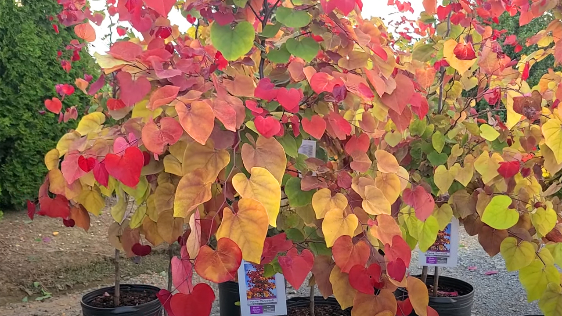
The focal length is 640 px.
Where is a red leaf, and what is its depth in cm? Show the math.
Location: (219, 261)
Endpoints: (198, 274), (239, 249)
Span in pixels = √((239 - 198)² + (274 - 249)²) = 48 px
Real span ≈ 9.0 cm
Distance = focal length · real span / span in pixels = 640 · 9.0 / 48 = 120.0 cm
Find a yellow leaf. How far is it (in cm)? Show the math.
Location: (246, 228)
Endpoints: (241, 198), (252, 261)
Span in pixels = √((252 - 241)² + (261 - 198)²) = 64 px
Real span ≈ 12.2 cm
Distance = focal length · real span / span in pixels = 640 · 12.2 / 64 = 122.0 cm
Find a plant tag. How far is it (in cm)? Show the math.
Location: (261, 291)
Endpoints: (240, 265), (279, 314)
Span in pixels = √((279 - 240)² + (314 - 265)²) = 63 px
Real span ≈ 17.2 cm
Distance = focal length · real span / span in pixels = 640 · 17.2 / 63 = 174.7 cm
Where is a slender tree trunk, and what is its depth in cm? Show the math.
Location: (117, 280)
Endpoints: (116, 306), (117, 249)
Span in pixels = √((117 - 116)² + (306 - 249)²) = 57 px
Real span ≈ 22.1 cm
Distance = focal length · real span / span in pixels = 640 · 22.1 / 57 = 248.1 cm
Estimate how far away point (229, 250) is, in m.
1.20
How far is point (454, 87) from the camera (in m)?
2.38
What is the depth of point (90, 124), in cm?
196.4
